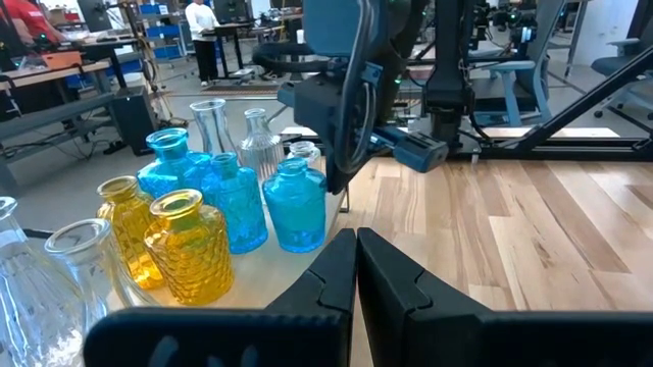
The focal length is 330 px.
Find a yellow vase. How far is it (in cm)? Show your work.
Position in the image: (187, 243)
Opposite edges: (165, 194), (219, 296)
Span in the image = √((219 − 165)² + (296 − 194)²) = 115 px
Real span ≈ 11.1 cm
Distance = focal length × real span / span in the image = 330 × 11.1 / 115 = 31.9 cm
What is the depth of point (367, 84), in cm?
26.0
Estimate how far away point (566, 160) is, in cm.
61.4
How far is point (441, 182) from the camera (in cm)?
57.9
